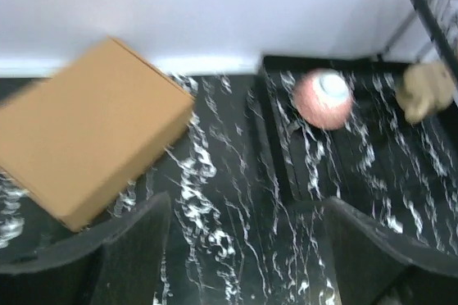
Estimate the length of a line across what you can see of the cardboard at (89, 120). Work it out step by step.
Physical size ≈ 24.4 cm
Edge pixels: (21, 185), (148, 64)
Size in pixels = √((148 - 21)² + (185 - 64)²) = 175 px
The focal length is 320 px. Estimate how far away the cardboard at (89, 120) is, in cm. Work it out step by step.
Distance = focal length · physical size / size in pixels = 320 · 24.4 / 175 = 44.6 cm
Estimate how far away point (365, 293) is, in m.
0.096
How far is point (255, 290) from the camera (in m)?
0.459
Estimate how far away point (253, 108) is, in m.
0.586
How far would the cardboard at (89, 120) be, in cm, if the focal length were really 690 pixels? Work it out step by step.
Distance = focal length · physical size / size in pixels = 690 · 24.4 / 175 = 96.2 cm
